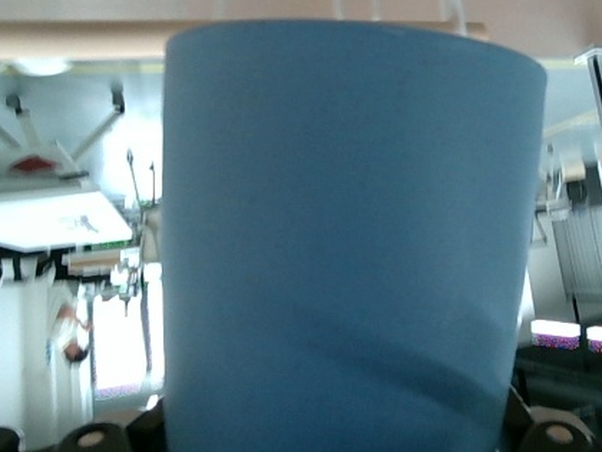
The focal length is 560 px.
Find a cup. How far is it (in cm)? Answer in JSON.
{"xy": [354, 250], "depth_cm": 8.7}
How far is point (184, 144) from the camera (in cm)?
9.5
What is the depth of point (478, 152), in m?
0.092
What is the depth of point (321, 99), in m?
0.084
